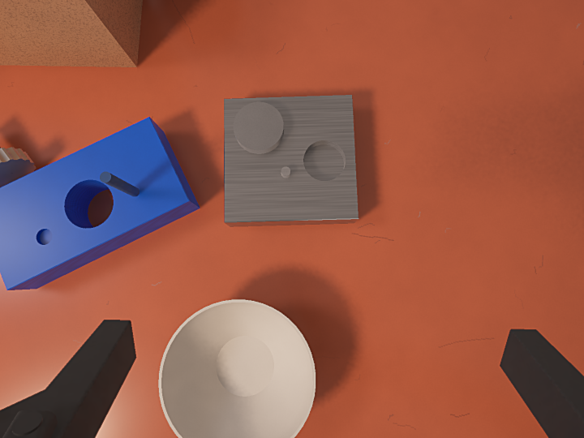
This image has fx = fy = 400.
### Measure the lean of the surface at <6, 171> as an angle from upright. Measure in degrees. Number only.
0

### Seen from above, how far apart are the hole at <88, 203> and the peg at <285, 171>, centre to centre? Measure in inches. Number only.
5.3

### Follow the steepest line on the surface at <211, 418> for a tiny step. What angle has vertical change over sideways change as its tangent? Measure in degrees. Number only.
51

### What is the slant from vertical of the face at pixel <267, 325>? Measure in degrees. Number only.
40

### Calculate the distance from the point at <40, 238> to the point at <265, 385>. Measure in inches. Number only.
7.3

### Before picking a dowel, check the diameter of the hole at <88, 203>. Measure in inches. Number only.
1.3

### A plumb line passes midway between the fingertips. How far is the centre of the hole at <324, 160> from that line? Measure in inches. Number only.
3.9

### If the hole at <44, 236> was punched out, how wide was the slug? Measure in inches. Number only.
0.4

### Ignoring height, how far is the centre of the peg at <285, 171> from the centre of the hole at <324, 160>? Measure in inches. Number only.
1.1

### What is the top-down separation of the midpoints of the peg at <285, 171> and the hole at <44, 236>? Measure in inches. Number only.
6.6

